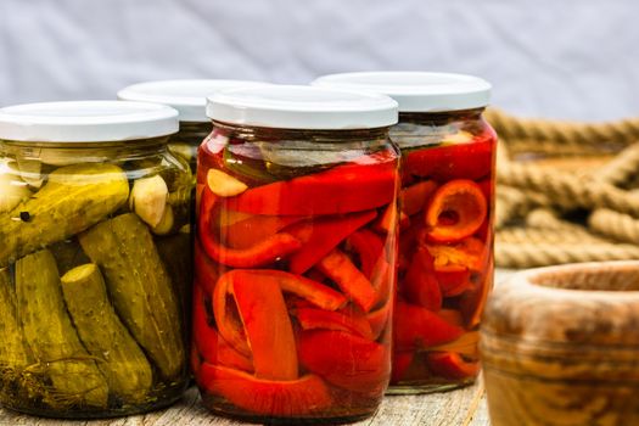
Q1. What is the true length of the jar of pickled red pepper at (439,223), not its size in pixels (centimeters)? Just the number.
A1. 14.6

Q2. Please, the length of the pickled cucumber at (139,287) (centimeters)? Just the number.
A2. 7.5

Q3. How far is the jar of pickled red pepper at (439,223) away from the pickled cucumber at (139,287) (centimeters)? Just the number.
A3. 14.4

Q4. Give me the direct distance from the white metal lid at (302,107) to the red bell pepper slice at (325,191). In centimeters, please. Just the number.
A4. 3.8

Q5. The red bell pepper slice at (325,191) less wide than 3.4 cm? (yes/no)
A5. Yes.

